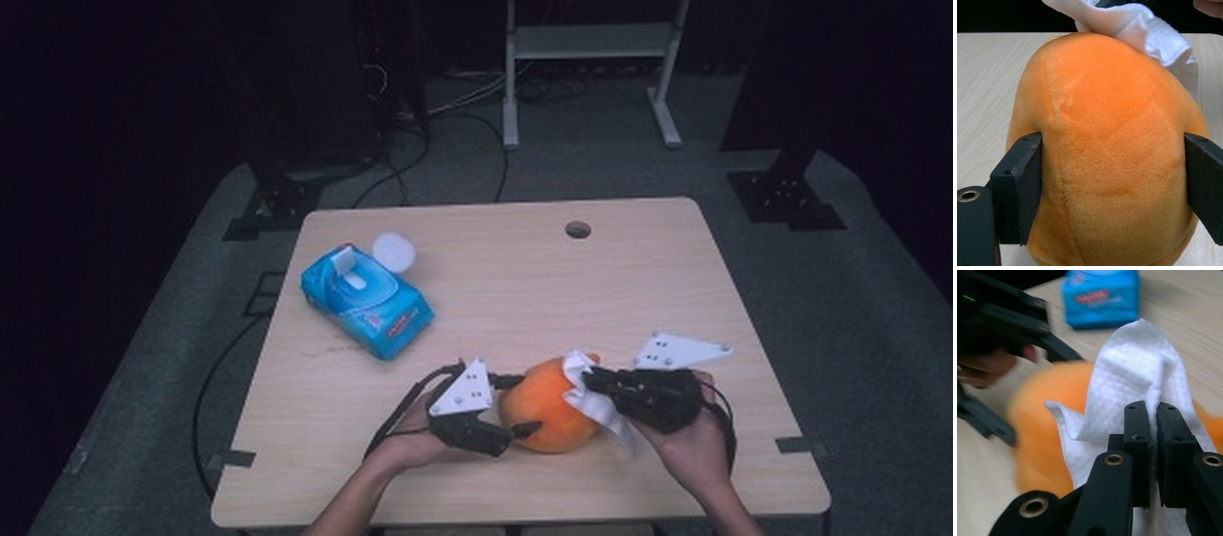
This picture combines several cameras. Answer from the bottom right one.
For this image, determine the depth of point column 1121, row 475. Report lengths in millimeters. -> I'd estimate 61 millimeters.
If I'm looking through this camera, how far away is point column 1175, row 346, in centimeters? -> Roughly 32.5 centimeters.
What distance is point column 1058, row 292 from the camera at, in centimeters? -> The depth is 50.0 centimeters.
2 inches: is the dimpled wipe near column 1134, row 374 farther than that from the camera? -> yes
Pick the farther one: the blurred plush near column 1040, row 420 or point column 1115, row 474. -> The blurred plush near column 1040, row 420.
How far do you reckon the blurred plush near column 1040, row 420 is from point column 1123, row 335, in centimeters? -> About 6.6 centimeters apart.
